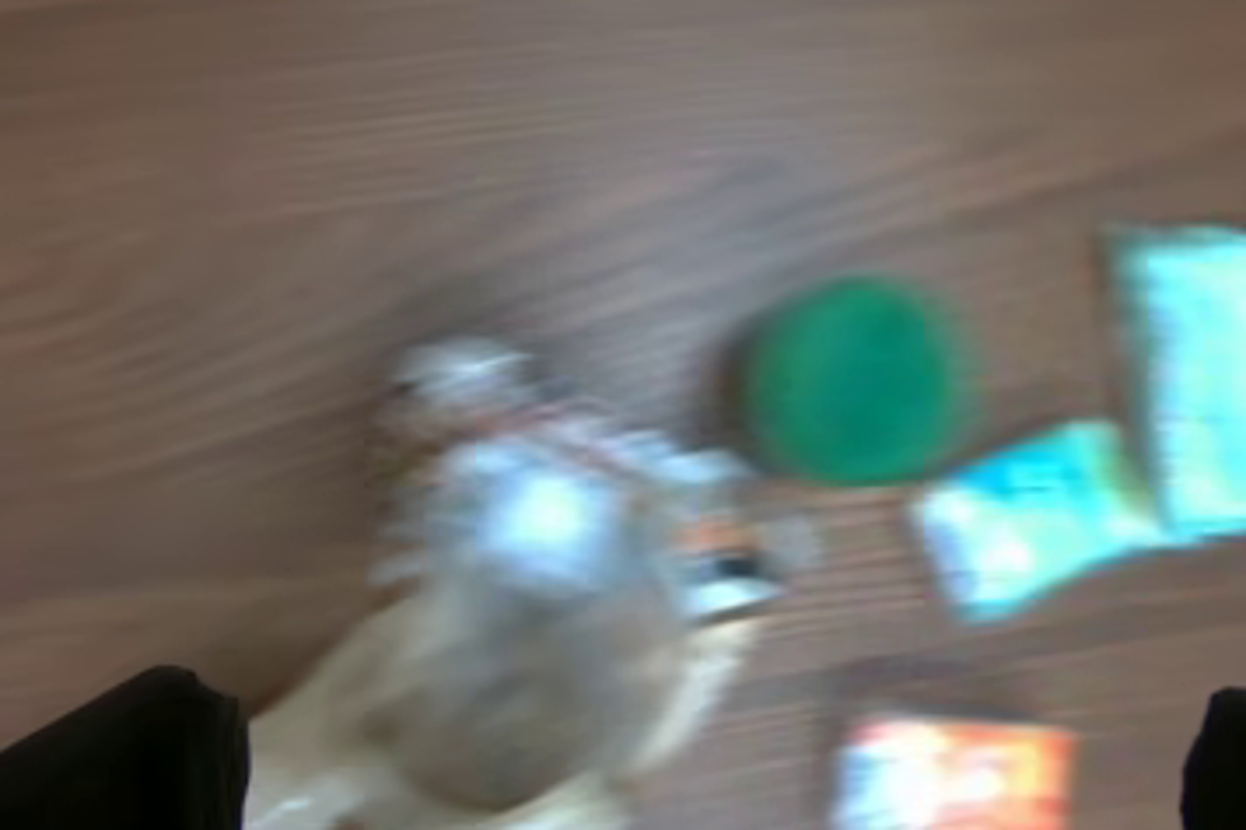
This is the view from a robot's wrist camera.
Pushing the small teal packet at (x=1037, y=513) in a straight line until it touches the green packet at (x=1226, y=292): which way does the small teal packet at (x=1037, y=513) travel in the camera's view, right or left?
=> Right
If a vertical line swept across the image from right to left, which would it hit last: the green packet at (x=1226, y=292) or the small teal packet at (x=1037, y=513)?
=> The small teal packet
